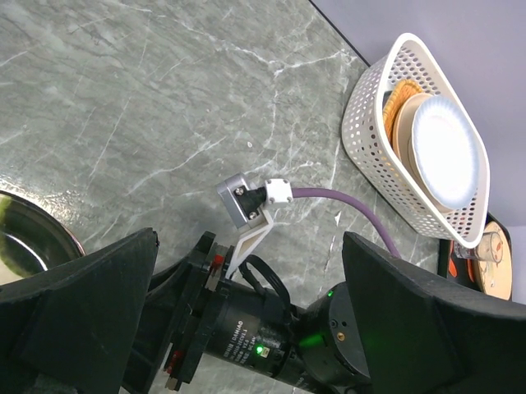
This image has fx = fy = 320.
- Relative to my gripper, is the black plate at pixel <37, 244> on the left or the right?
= left
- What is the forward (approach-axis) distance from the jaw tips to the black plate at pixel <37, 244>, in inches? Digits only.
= 1.9
